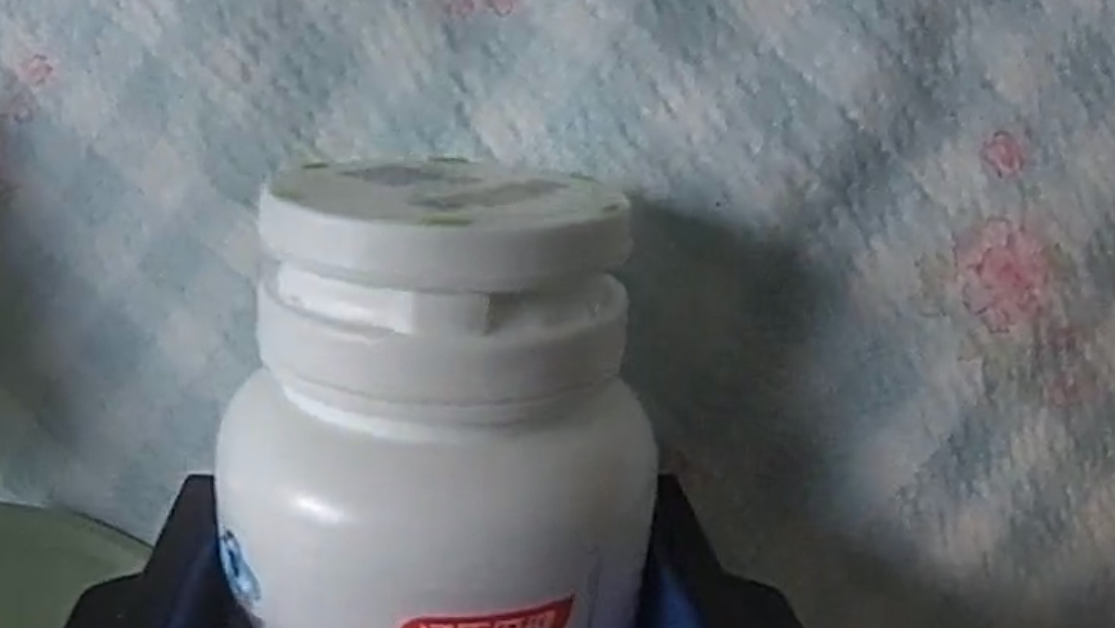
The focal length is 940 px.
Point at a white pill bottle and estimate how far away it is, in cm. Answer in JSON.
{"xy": [434, 453], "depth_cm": 8.5}
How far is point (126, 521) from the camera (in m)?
0.144
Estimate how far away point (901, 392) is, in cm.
11.4
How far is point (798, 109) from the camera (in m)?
0.114
